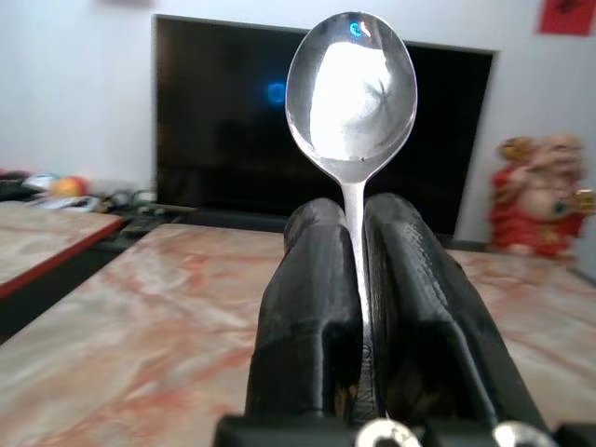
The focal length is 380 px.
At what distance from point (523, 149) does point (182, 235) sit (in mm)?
1104

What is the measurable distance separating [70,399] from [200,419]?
0.400 ft

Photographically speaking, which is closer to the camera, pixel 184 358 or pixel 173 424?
pixel 173 424

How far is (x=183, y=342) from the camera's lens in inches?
17.20

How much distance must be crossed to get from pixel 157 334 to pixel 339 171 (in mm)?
408

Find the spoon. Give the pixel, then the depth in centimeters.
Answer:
[353,84], 11.4 centimeters

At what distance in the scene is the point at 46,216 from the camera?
867mm

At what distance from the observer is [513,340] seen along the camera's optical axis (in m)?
0.503

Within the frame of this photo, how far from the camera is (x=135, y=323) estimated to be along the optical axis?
18.33 inches

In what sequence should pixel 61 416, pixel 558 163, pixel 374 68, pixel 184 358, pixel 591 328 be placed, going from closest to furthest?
1. pixel 374 68
2. pixel 61 416
3. pixel 184 358
4. pixel 591 328
5. pixel 558 163

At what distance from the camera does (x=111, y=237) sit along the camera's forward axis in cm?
86.3

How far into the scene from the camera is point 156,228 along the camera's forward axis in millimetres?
848

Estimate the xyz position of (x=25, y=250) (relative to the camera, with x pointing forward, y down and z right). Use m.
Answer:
(0.660, 0.052, -0.478)

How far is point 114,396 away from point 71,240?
1.594ft

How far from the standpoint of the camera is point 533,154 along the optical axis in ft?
3.990

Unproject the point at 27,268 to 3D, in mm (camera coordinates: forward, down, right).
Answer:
(581, 74, -418)

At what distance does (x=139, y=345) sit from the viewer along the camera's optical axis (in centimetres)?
42.4

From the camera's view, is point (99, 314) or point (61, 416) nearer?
point (61, 416)
